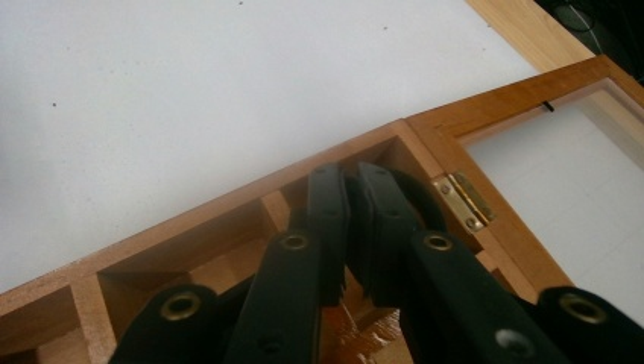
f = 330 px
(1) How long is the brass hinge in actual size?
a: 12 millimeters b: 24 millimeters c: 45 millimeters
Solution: b
